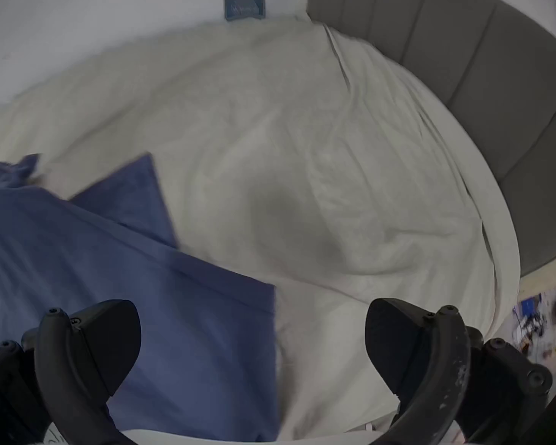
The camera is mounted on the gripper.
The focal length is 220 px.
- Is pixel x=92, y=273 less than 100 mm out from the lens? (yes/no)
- No.
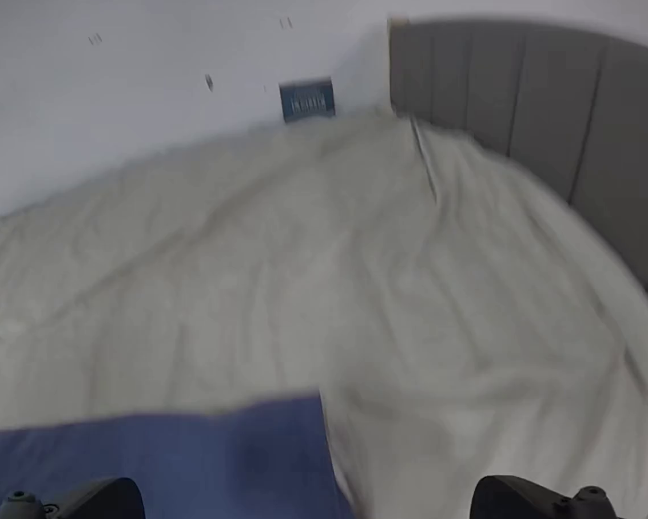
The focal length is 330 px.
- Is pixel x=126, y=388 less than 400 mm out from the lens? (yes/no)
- Yes.
